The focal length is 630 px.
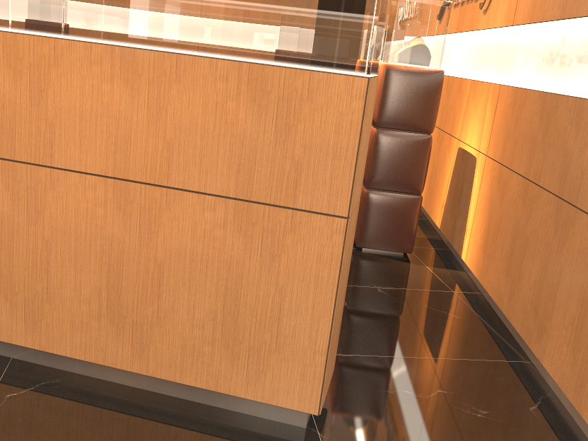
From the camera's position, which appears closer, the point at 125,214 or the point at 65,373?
the point at 125,214

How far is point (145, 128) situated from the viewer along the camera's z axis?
2.40 metres

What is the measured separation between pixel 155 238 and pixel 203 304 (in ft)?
1.07

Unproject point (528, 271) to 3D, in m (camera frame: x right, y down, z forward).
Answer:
(1.32, 0.29, 3.59)

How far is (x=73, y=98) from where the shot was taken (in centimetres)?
244

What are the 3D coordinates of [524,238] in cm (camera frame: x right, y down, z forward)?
(134, 10, 371)

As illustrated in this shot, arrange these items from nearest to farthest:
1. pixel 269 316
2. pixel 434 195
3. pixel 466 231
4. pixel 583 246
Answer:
1. pixel 269 316
2. pixel 583 246
3. pixel 466 231
4. pixel 434 195

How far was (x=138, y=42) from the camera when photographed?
2335mm

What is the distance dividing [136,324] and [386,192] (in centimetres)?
281

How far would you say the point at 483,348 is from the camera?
3622 mm

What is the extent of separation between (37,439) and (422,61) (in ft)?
12.0

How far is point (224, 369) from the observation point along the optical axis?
8.47ft

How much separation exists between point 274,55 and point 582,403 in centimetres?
202

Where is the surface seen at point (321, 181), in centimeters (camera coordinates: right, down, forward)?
(10, -15, 232)

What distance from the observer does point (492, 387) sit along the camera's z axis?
3184mm

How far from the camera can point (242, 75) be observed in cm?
228

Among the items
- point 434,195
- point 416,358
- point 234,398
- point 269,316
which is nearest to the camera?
point 269,316

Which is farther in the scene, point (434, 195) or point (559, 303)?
point (434, 195)

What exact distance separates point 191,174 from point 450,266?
3128 mm

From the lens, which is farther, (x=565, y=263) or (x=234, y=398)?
(x=565, y=263)

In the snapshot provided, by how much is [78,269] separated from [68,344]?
1.16 ft

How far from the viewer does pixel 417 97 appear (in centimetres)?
475

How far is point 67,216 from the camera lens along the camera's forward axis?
2.56 metres
